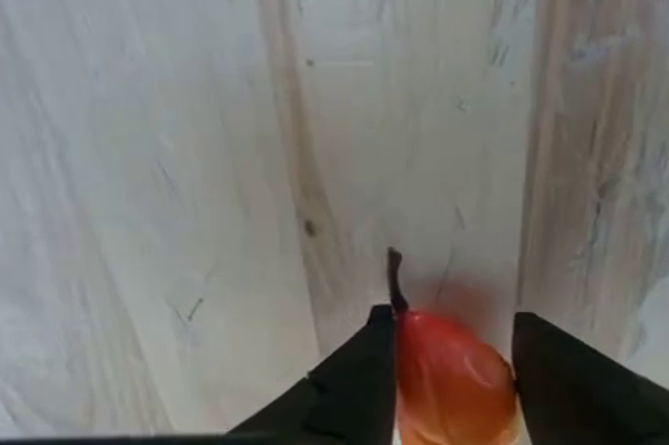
(1) How much should the hand move up or down, in its own frame, to line up with the small orange-red fruit at (451,396)? [cm]
Solution: down 0.7 cm
(2) How much do the fingers need to go left or right to get in line with the small orange-red fruit at (451,396)? [cm]
Solution: left 0.1 cm
(3) Camera distance of the small orange-red fruit at (451,396)?
1. 28.0 cm
2. 16.7 cm
3. 10.0 cm
Solution: 3
